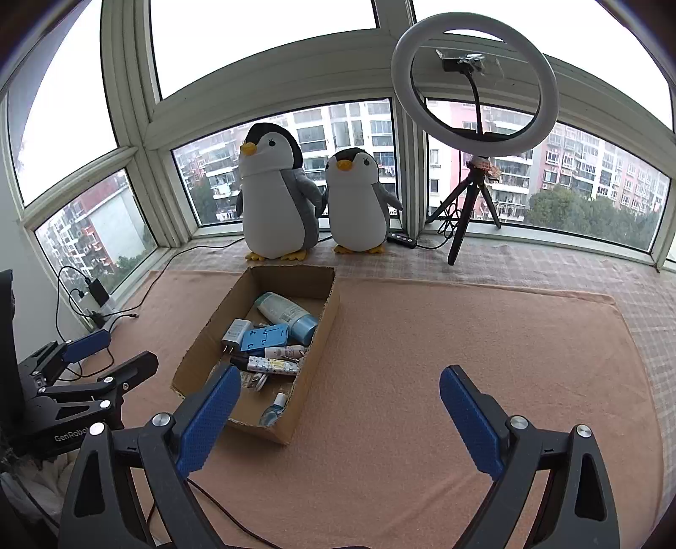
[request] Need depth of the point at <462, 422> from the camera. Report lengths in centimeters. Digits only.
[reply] 8.3
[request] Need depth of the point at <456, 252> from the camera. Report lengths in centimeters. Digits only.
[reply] 46.2
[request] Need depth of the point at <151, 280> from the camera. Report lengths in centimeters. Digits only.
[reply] 59.7
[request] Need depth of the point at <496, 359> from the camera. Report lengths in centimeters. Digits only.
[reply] 30.5
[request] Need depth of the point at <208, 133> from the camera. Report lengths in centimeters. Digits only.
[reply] 51.5
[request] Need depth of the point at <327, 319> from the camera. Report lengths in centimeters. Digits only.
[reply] 36.0
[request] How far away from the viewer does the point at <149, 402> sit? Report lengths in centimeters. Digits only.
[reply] 31.6
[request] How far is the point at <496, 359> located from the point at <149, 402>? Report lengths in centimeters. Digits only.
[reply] 53.7
